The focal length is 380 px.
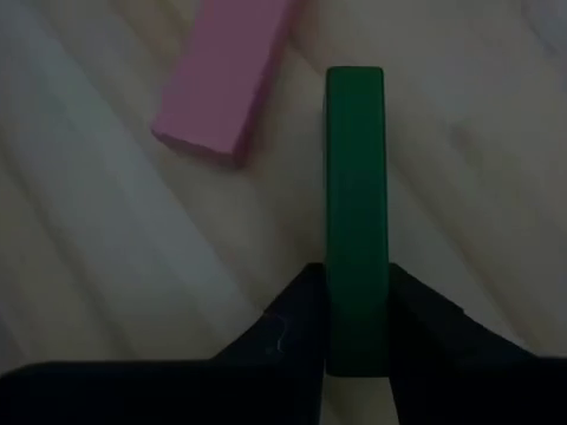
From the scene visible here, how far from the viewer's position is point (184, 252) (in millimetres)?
108

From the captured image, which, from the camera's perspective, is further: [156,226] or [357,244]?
[156,226]

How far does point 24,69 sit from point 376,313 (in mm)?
120

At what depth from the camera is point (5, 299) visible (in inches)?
4.25

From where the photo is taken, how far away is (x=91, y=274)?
0.11 meters

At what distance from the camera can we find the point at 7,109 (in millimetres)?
116

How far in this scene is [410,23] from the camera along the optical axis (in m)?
0.11

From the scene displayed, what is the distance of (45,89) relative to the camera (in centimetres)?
11.6

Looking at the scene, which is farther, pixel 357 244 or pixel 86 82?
pixel 86 82

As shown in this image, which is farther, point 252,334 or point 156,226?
point 156,226

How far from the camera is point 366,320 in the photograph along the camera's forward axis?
0.260 feet

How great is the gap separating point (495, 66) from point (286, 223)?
8.0cm

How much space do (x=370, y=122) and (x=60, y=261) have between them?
0.09 m

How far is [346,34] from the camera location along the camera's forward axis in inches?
4.52

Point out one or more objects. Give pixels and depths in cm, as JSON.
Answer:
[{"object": "pink block", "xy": [225, 76], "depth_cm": 10.2}, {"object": "green block", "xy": [357, 177], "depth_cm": 8.3}]

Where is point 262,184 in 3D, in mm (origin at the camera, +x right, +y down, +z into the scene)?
(-6, -8, 109)

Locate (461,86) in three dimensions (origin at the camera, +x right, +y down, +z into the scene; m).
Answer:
(0.054, -0.038, 0.111)
